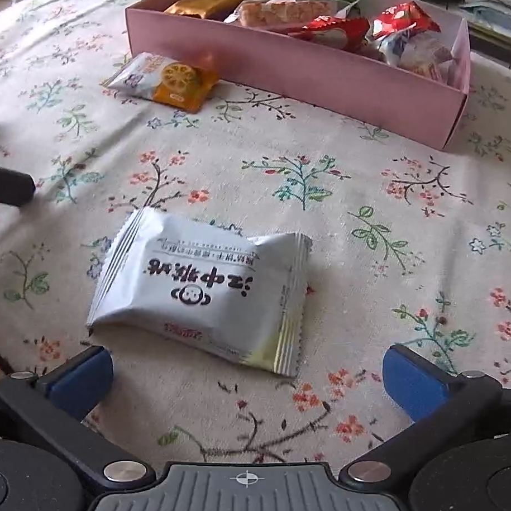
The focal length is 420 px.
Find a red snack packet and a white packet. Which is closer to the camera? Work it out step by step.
Red snack packet: at (330, 31), depth ≈ 23.3 cm
White packet: at (209, 288), depth ≈ 15.4 cm
Comparison: 15.4 < 23.3
Closer to the camera: white packet
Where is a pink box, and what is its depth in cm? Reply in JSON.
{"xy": [414, 106], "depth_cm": 23.9}
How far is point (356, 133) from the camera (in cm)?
25.4
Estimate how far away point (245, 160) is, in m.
0.230
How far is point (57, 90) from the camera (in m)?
0.279
